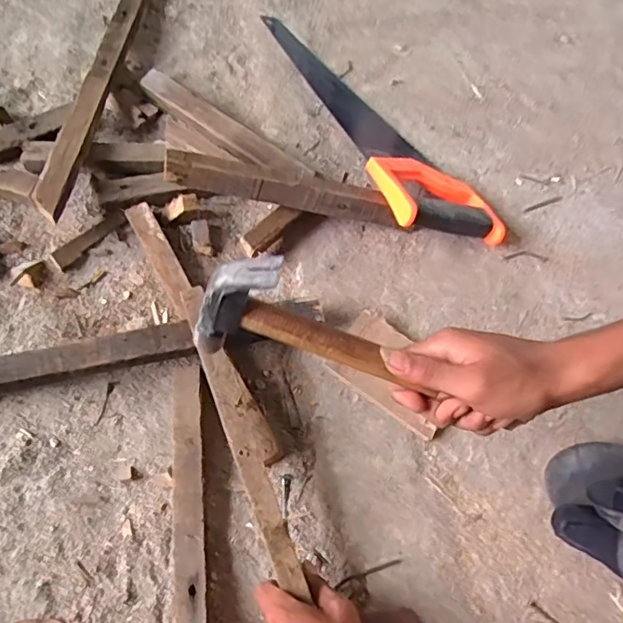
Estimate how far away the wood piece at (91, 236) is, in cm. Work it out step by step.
Edges: (53, 266), (123, 213)
Real span ≈ 10.1 cm
Span in pixels = √((123 − 53)² + (266 − 213)²) = 88 px
Focal length ≈ 550 px
Distance = focal length × real span ÷ span in pixels = 550 × 10.1 ÷ 88 = 63.1 cm
